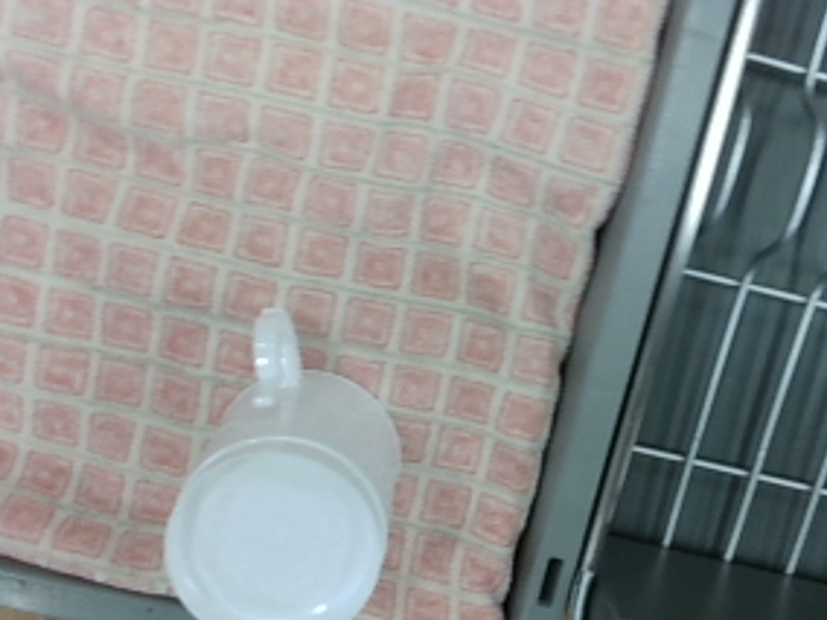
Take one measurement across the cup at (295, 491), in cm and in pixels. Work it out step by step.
Actual size ≈ 6.0 cm
Endpoints: (207, 453), (386, 532)
Apparent size = √((386 − 207)² + (532 − 453)²) = 196 px
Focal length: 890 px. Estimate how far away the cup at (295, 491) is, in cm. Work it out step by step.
Distance from the camera = focal length × actual size / apparent size = 890 × 6.0 / 196 = 27.2 cm
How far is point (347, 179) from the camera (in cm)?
32.9
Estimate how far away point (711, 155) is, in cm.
30.8
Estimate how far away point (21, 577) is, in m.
0.333
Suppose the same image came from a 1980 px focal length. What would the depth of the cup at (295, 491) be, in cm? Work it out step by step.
Distance from the camera = focal length × actual size / apparent size = 1980 × 6.0 / 196 = 60.6 cm
